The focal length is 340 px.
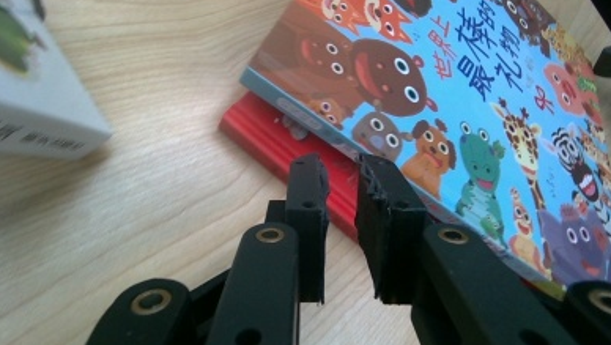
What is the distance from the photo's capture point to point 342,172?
15.3 cm

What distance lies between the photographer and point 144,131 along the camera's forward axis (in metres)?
0.132

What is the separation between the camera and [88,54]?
132mm

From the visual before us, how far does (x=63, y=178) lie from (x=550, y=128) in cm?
27.1

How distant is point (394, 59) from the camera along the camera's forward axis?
17.2cm

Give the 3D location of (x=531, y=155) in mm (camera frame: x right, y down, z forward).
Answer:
(135, -10, 203)

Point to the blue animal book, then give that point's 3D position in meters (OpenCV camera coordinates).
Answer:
(476, 92), at (0.099, -0.047, 0.198)

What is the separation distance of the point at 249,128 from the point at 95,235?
0.221ft

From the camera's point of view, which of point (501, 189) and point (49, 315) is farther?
point (501, 189)

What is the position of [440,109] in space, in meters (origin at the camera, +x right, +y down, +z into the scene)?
(0.069, -0.032, 0.175)

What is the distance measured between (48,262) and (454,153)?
0.172 meters

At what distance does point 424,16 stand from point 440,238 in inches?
6.62

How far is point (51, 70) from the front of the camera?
0.100 metres

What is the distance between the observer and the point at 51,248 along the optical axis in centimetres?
10.8

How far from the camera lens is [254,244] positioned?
0.069 metres

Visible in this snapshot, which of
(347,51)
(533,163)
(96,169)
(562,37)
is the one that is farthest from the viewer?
(562,37)

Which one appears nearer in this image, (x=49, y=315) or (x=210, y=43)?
(x=49, y=315)

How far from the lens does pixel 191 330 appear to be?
59mm
